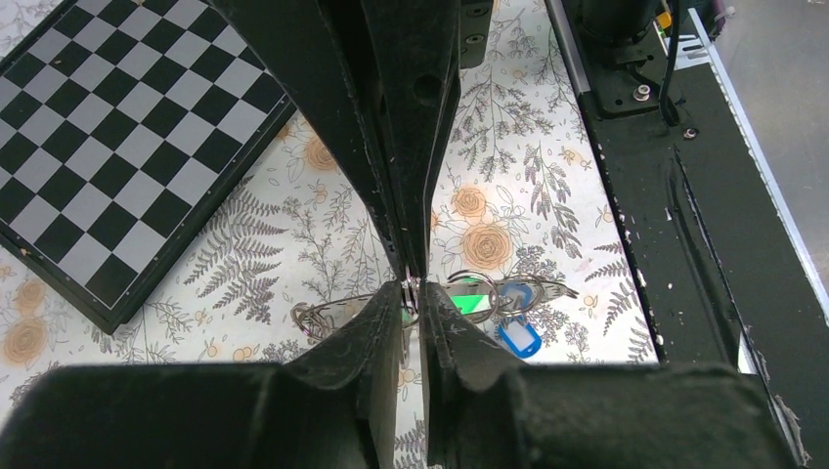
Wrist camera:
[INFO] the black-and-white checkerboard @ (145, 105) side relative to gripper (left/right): Left.
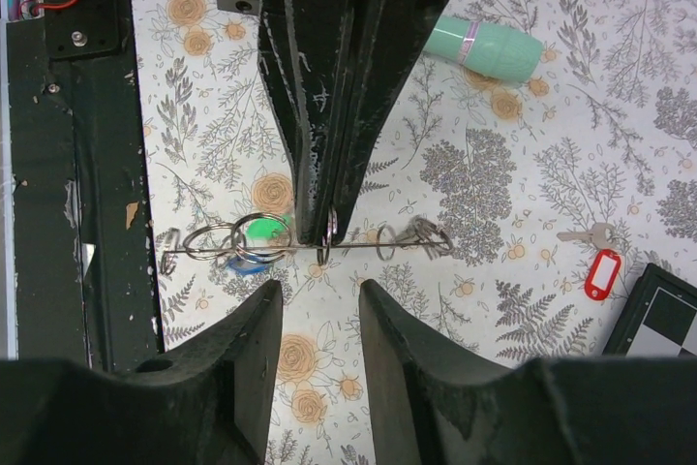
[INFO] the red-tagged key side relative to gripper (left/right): Right.
